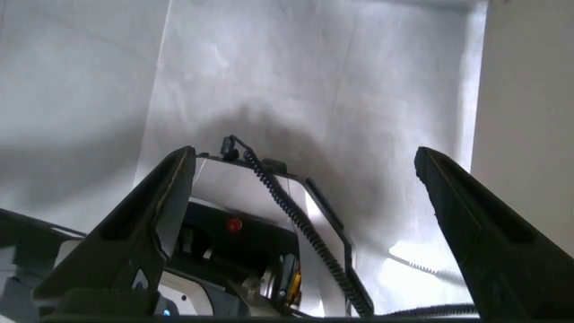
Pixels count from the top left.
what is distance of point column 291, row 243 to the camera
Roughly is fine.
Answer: 56 centimeters.
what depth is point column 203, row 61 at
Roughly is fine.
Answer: 85 centimeters.
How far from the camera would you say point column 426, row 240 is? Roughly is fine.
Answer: 70 centimeters.
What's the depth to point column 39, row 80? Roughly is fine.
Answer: 61 centimeters.
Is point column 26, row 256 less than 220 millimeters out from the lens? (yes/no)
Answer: No.
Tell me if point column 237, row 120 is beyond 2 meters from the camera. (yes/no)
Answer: No.
